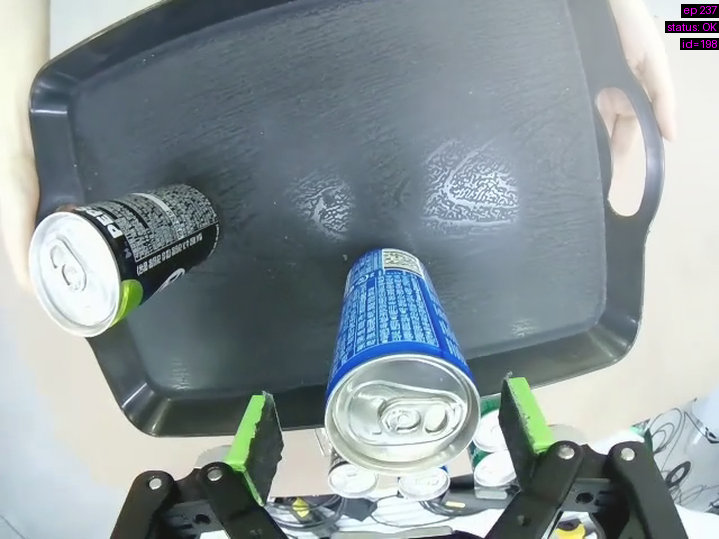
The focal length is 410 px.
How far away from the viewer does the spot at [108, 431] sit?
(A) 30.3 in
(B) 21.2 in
(B) 21.2 in
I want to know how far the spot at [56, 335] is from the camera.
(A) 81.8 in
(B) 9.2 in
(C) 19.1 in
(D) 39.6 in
(C) 19.1 in
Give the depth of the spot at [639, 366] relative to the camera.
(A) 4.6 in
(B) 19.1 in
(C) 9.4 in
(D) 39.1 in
(B) 19.1 in
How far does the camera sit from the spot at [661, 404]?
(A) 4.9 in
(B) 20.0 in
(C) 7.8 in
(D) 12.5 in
(B) 20.0 in
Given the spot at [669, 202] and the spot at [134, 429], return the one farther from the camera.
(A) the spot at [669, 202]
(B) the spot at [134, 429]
(B) the spot at [134, 429]
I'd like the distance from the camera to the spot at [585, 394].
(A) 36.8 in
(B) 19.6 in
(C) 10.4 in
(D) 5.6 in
(B) 19.6 in
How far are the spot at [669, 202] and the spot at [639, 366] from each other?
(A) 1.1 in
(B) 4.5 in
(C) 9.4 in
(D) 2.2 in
(C) 9.4 in
